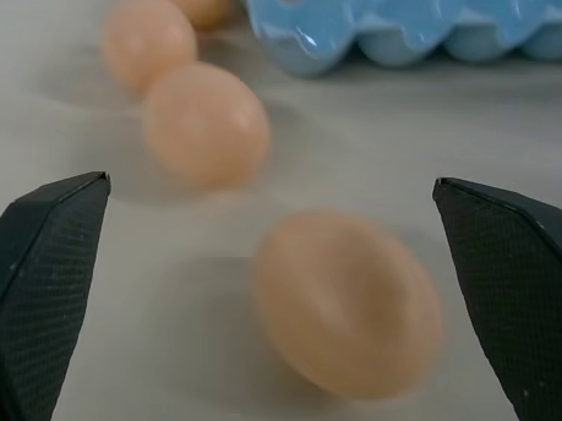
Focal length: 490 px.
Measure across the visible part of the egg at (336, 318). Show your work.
Real span ≈ 4.1 cm
Edges: (301, 374), (390, 235)
Span in the image = √((390 - 301)² + (374 - 235)²) = 165 px
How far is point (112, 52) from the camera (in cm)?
18.4
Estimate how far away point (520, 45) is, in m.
0.245
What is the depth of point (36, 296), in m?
0.067
